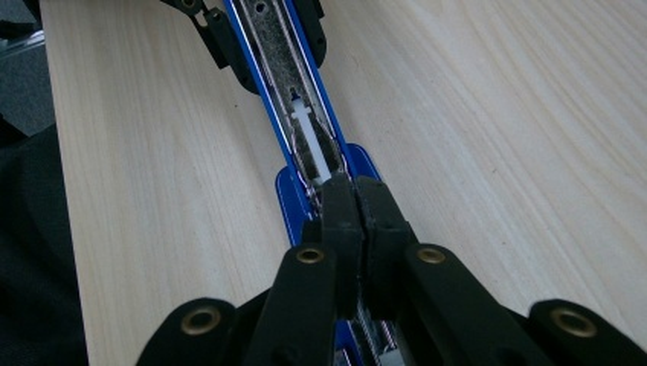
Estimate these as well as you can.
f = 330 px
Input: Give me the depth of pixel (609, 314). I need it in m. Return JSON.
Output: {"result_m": 0.141}
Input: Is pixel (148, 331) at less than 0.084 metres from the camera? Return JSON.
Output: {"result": false}
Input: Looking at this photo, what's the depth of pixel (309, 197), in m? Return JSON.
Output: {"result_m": 0.125}
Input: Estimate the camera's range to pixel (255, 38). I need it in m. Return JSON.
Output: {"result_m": 0.131}
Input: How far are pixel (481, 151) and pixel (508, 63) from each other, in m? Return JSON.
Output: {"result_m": 0.057}
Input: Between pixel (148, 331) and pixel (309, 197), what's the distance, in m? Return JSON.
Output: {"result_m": 0.106}
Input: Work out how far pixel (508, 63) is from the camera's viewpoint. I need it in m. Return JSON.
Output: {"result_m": 0.183}
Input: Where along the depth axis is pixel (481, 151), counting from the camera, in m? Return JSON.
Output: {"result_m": 0.169}
